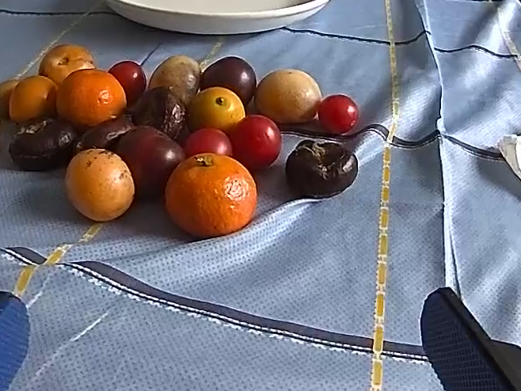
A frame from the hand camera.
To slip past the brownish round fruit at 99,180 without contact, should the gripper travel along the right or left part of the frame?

right

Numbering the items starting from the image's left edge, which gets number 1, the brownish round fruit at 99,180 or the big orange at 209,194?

the brownish round fruit

